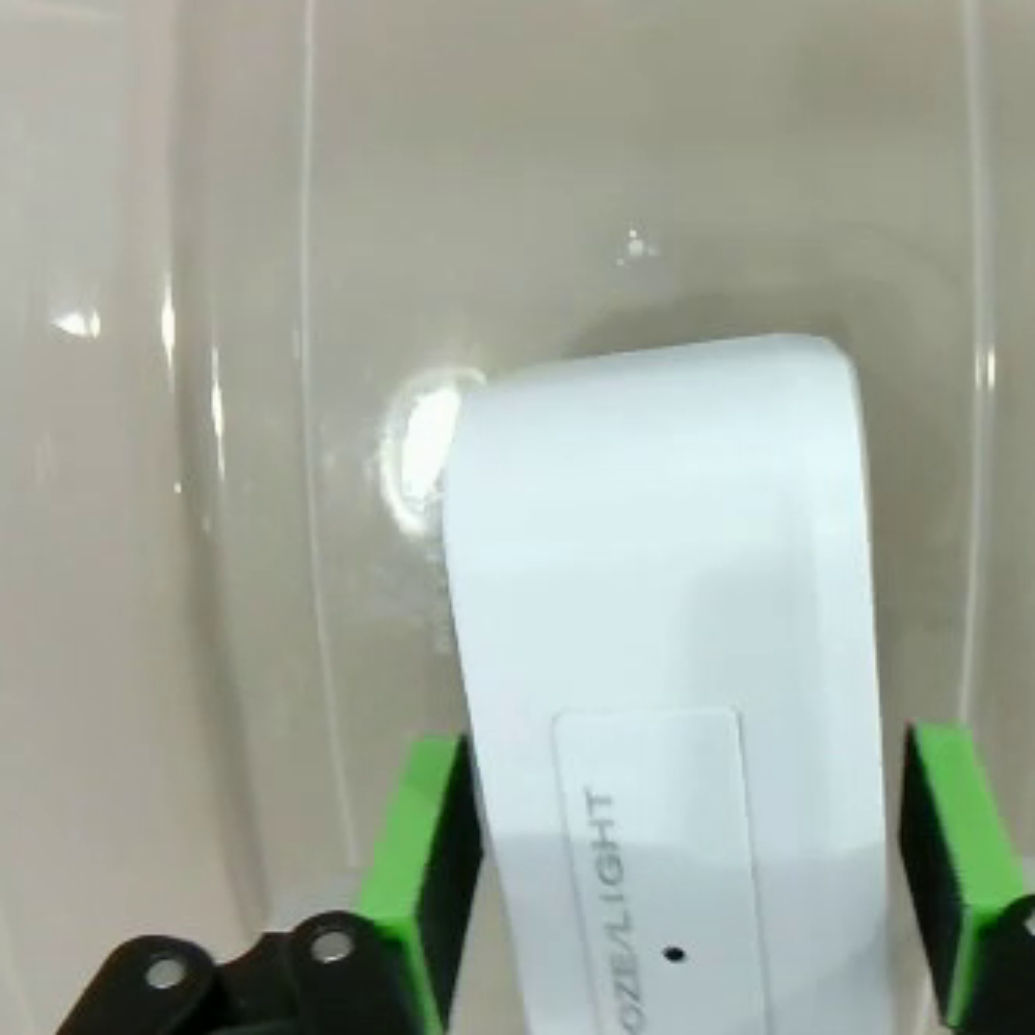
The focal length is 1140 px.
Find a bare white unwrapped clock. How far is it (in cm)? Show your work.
Location: (659, 634)
Edges: (478, 760), (879, 738)
Span in the image = sqrt((879 - 478)**2 + (760 - 738)**2) = 402 px
Real span ~ 4.5 cm
Depth = focal length * real span / span in the image = 1140 * 4.5 / 402 = 12.8 cm
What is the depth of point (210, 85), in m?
0.184
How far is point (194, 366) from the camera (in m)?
0.193
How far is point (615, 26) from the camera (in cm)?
18.1
